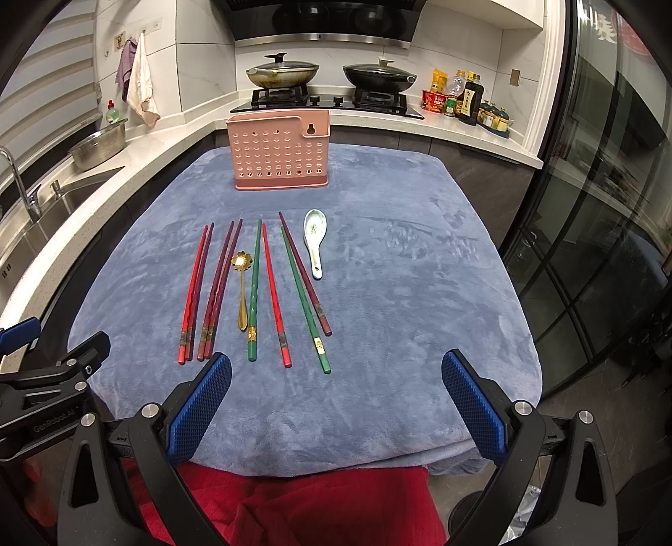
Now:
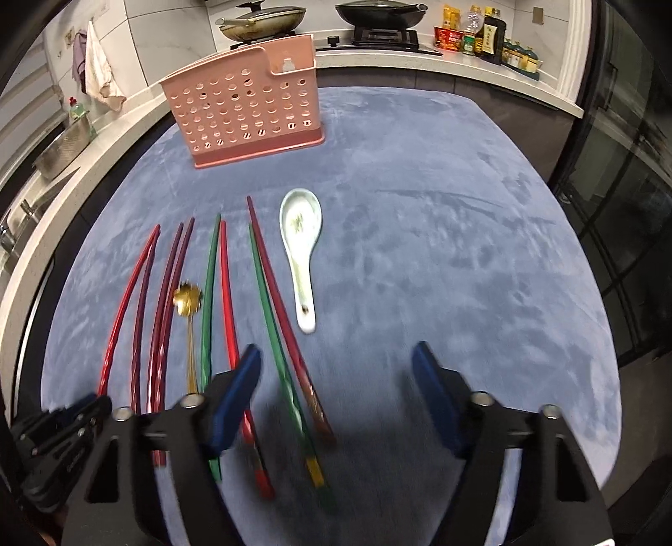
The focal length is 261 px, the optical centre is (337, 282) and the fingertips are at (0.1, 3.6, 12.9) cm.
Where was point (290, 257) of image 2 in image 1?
[308, 245]
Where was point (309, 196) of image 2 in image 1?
[320, 214]
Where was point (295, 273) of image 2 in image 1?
[311, 252]
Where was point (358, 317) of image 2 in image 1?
[344, 275]
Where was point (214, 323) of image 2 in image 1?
[260, 275]
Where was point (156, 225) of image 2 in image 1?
[211, 221]
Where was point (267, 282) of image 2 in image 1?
[294, 256]
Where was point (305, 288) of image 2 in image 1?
[316, 259]
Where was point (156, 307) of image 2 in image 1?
[216, 266]
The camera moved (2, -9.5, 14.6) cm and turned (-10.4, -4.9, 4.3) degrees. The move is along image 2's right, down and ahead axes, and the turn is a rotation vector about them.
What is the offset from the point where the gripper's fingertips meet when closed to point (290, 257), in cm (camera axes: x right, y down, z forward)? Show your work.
Same point in image 1: (308, 245)
Lens distortion: small
Without the rotation = (308, 245) rotated by (10.4, 4.9, -4.3) degrees = (325, 197)
Shift in y = 197 - 257 = -60 px
Pixels from centre = 197 - 282 = -85 px
Depth = (focal length × move down - pixels from centre × move ahead) / shift = (261 × (-9.5) - (-85) × 14.6) / (-60) = (-2479.5 - (-1241)) / (-60) = -1238.5 / (-60) = 20.6 cm
Right of the camera ≈ -3.9 cm
Down from the camera ≈ -2.0 cm
Offset = (right, down, depth) - fingertips = (-3.9, -2.0, 20.6) - (0.1, 3.6, 12.9) = (-4.0, -5.6, 7.7) cm
Would closing now pinch that exact spot? no
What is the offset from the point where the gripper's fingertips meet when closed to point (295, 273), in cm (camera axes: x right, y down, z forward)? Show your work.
Same point in image 1: (311, 252)
Lens distortion: small
Without the rotation = (311, 252) rotated by (10.4, 4.9, -4.3) degrees = (329, 204)
Shift in y = 204 - 273 = -69 px
Pixels from centre = 204 - 282 = -78 px
Depth = (focal length × move down - pixels from centre × move ahead) / shift = (261 × (-9.5) - (-78) × 14.6) / (-69) = (-2479.5 - (-1138.8)) / (-69) = -1340.7 / (-69) = 19.4 cm
Right of the camera = (x - centre x) × depth / focal length = (295 - 337) × 19.4 / 261 = -3.1 cm
Down from the camera = (y - centre y) × depth / focal length = (273 - 282) × 19.4 / 261 = -0.7 cm
Offset = (right, down, depth) - fingertips = (-3.1, -0.7, 19.4) - (0.1, 3.6, 12.9) = (-3.2, -4.3, 6.5) cm
Would closing now pinch that exact spot? no
